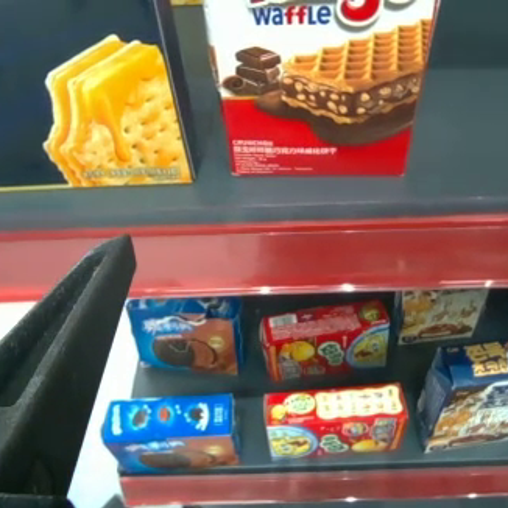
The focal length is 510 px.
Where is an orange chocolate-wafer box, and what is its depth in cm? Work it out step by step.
Position in the image: (317, 59)
Endpoints: (218, 88), (423, 88)
Span in the image = 423 - 218 = 205 px
Actual span ≈ 9.7 cm
Depth = focal length × actual span / span in the image = 510 × 9.7 / 205 = 24.1 cm
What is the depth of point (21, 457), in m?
0.08
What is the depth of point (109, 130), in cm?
25.5
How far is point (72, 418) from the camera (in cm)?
9.4
